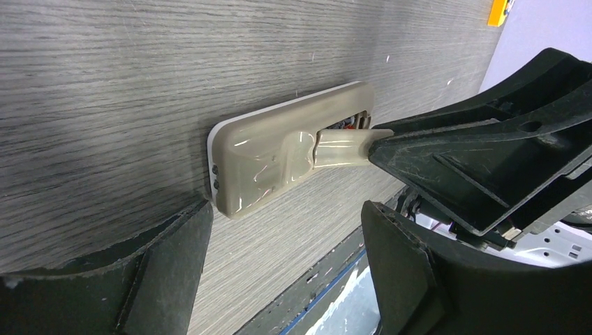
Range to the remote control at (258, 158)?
13.8 centimeters
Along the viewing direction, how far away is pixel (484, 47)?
52.2 centimeters
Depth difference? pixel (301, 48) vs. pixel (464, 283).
9.6 centimeters
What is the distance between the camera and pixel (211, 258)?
17.0 centimeters
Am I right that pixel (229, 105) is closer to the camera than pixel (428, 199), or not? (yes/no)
Yes
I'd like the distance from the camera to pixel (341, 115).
18.0 centimeters
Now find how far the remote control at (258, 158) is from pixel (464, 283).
9.5 centimeters
